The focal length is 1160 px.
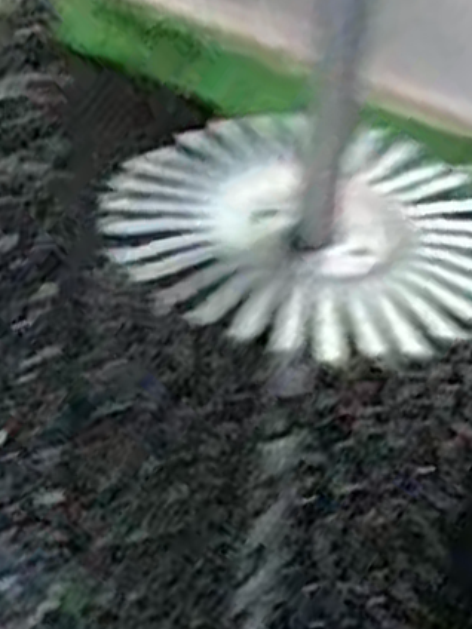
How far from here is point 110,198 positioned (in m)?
0.61

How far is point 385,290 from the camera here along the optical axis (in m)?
0.57

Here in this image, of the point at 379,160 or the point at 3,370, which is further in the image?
the point at 3,370

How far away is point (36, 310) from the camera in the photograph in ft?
2.78

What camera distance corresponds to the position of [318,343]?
0.54m

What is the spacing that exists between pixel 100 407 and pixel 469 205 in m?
0.39

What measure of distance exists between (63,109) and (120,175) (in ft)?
0.54

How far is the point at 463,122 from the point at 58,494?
0.44 m

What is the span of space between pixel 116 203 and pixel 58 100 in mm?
197

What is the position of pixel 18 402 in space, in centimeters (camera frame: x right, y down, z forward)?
(-16.7, 6.8, 89.0)

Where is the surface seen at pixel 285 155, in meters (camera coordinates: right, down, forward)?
(0.028, -0.089, 0.649)

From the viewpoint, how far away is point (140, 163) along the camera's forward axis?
650 mm

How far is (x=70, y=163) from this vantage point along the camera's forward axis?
2.616 feet

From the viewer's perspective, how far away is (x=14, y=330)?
85.1 cm

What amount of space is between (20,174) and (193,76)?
0.28 m

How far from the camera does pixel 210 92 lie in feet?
3.30

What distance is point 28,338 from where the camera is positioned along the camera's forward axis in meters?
0.86

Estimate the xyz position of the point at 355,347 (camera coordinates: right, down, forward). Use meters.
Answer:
(0.055, 0.016, 0.536)

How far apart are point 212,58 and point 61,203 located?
0.25 m
